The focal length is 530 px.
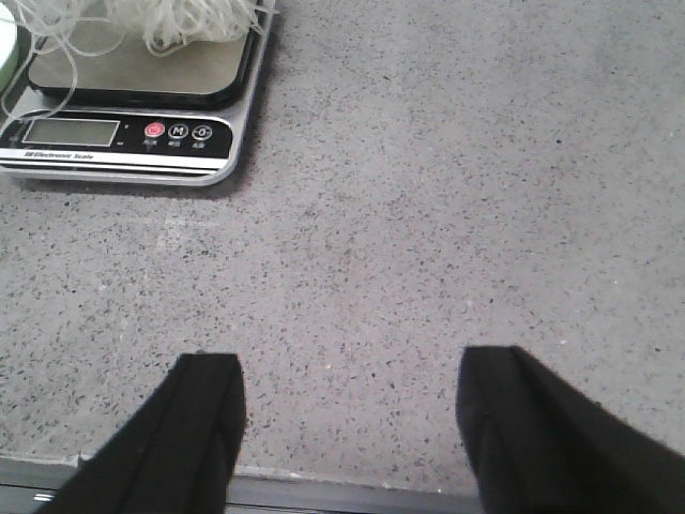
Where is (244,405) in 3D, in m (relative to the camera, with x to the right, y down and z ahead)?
(-0.019, 0.032, 0.106)

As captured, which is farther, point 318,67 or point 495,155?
point 318,67

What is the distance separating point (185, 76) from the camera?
33.1 centimetres

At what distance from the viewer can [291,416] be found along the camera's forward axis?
0.802ft

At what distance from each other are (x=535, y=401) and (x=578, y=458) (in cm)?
1.4

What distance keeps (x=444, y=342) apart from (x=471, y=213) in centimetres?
8.6

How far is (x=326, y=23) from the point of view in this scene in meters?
0.42

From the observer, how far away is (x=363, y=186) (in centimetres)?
32.4

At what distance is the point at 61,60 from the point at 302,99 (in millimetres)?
156

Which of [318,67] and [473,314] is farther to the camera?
[318,67]

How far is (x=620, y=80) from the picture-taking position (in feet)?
1.24

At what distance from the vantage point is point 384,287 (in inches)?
11.13

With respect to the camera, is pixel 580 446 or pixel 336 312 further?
pixel 336 312

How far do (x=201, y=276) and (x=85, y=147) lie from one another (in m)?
0.11

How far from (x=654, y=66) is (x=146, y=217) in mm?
370

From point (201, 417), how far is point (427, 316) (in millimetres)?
202

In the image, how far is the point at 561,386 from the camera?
0.283 ft

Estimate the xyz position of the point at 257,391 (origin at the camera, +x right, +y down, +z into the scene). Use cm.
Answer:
(-3.9, 7.0, 25.1)

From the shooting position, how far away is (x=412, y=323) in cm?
27.0

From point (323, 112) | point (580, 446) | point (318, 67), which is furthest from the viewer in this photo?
point (318, 67)

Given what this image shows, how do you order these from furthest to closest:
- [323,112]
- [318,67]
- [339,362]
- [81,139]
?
[318,67], [323,112], [81,139], [339,362]

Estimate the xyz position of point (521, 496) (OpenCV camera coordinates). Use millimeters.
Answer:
(25, 35, 74)

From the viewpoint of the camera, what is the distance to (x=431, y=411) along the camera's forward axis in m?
0.24
